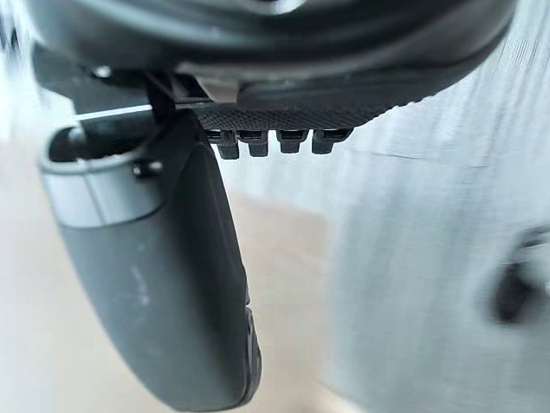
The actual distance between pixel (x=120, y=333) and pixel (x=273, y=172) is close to 78.8 cm.
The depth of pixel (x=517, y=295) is 46.7 cm.
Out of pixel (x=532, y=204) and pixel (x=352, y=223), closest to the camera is pixel (x=532, y=204).
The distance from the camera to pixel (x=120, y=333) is 5.7 cm.
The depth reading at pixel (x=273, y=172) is 83.2 cm.
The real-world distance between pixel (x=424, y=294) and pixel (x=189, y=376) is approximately 61.1 cm.
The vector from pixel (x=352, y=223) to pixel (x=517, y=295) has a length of 33.5 cm.
